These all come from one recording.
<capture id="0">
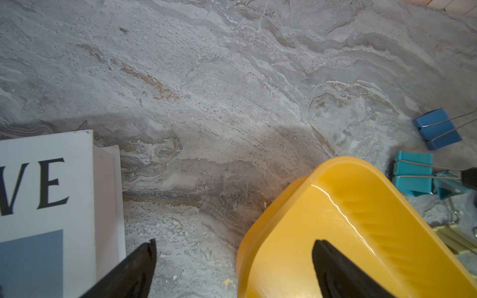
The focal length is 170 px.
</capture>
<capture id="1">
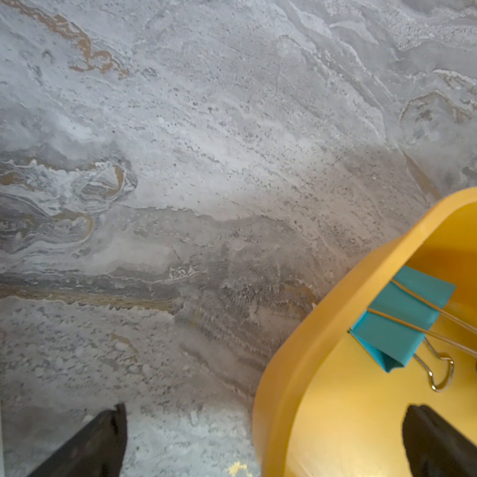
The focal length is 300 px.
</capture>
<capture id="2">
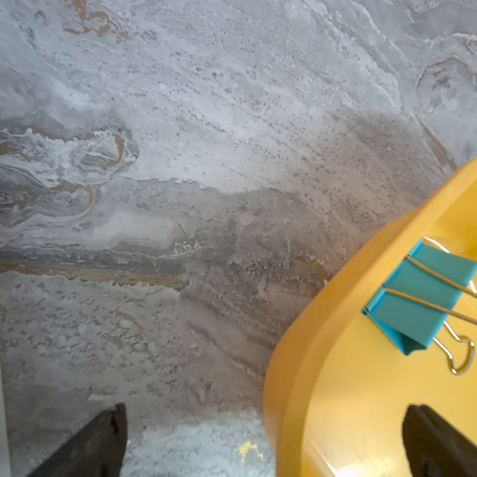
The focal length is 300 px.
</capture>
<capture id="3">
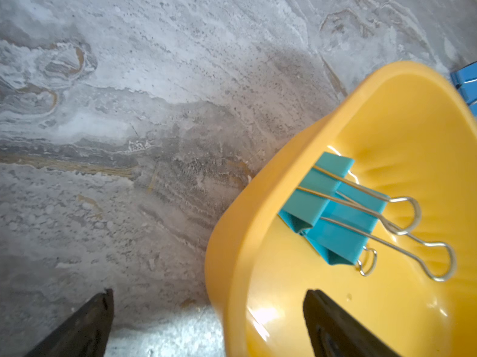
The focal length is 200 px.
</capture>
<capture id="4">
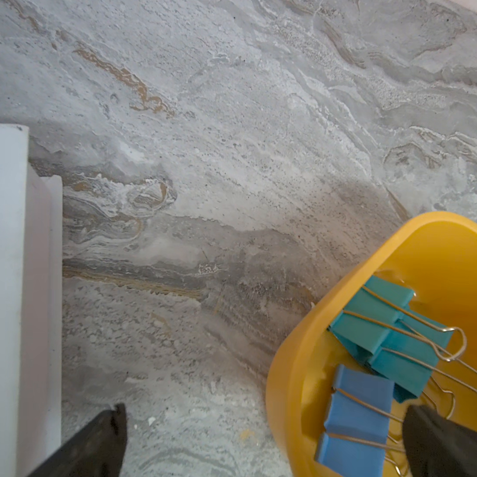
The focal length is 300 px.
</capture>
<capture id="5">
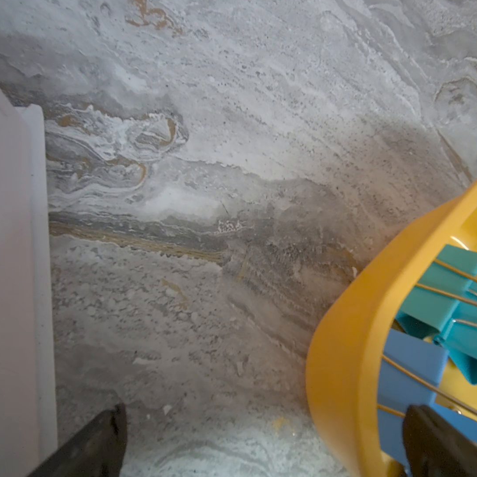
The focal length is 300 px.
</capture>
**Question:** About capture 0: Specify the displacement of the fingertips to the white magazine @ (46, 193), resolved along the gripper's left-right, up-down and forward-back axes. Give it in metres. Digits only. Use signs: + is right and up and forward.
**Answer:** -0.131, +0.011, +0.028

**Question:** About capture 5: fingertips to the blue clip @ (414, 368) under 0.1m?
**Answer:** yes

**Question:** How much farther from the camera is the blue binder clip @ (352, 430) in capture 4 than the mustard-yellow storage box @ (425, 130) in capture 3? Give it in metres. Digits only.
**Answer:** 0.053

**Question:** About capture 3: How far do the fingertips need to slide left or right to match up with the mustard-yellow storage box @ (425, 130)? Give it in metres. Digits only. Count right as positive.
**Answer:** +0.110

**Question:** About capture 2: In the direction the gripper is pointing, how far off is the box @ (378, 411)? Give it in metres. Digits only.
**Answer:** 0.033

